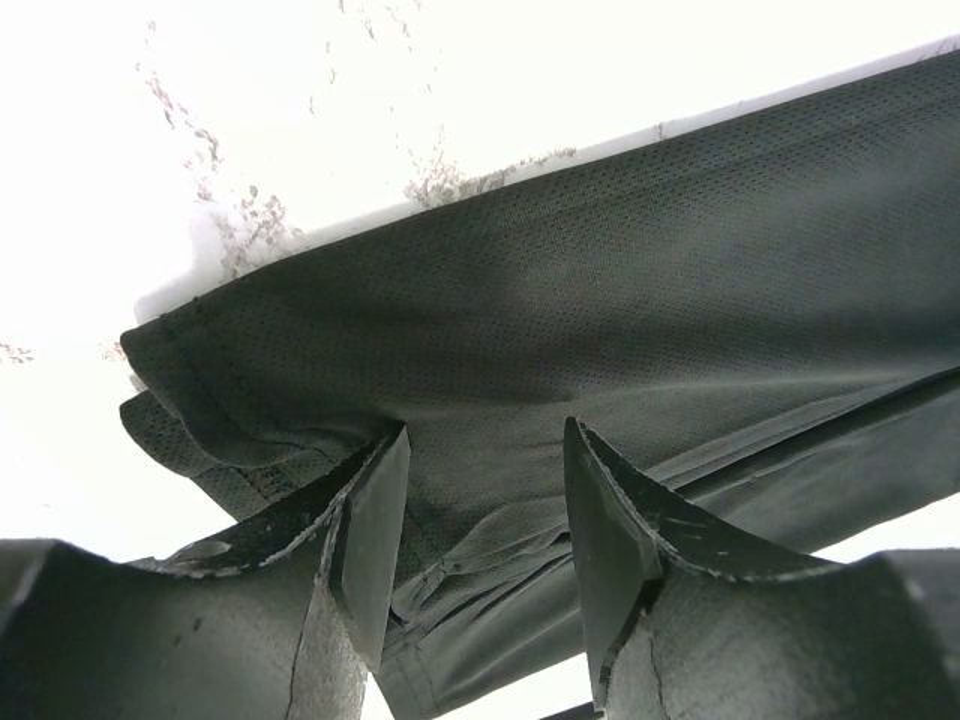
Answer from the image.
### Are you pointing at the black t-shirt at x=705, y=293 closely enough that the miss is under 2.6 centimetres?
nope

### Would the hand remain short of the black t-shirt at x=705, y=293 following a 1 centimetre forward move along its axis?
yep

